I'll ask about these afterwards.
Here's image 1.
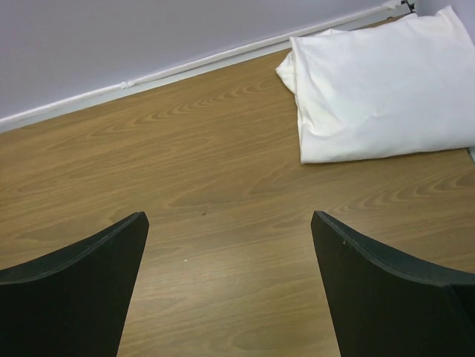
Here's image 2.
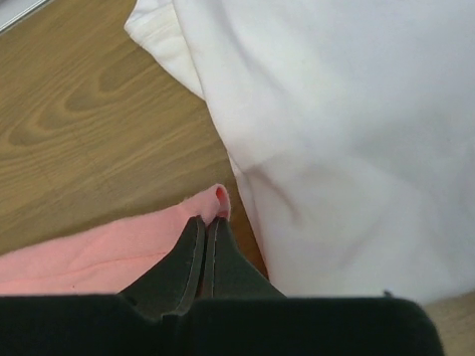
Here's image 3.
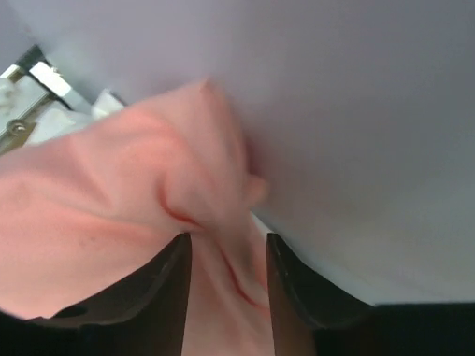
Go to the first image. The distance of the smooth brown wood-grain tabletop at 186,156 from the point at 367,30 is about 14.2 inches.
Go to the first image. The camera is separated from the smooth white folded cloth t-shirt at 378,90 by 16.8 inches.
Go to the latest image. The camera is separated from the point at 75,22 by 7.8 inches.
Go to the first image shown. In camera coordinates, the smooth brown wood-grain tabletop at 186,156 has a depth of 19.4 inches.
